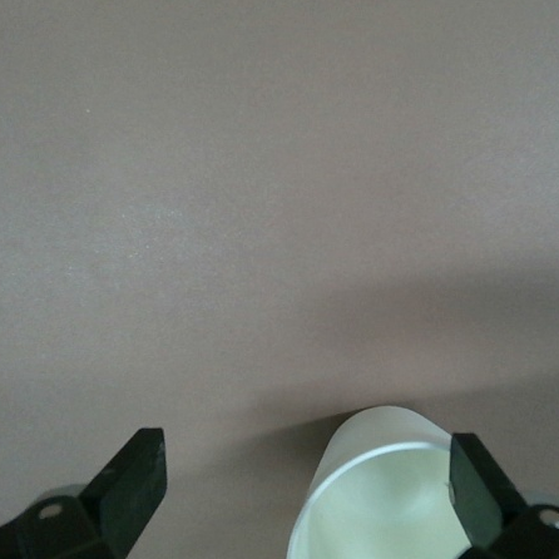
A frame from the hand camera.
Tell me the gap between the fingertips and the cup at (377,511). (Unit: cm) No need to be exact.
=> The gap from the gripper tips to the cup at (377,511) is around 8 centimeters.
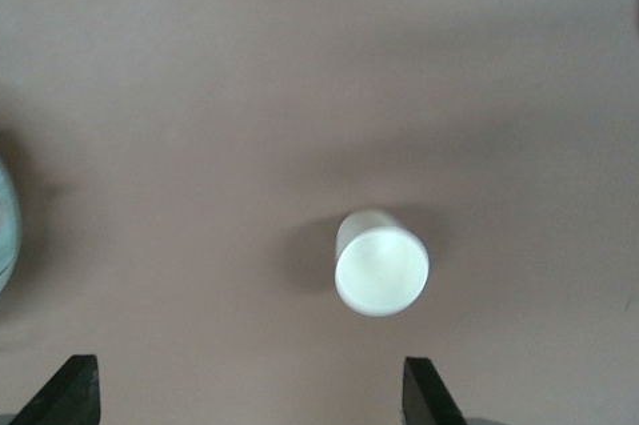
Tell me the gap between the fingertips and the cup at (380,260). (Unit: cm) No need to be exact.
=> The gap from the gripper tips to the cup at (380,260) is around 28 centimeters.
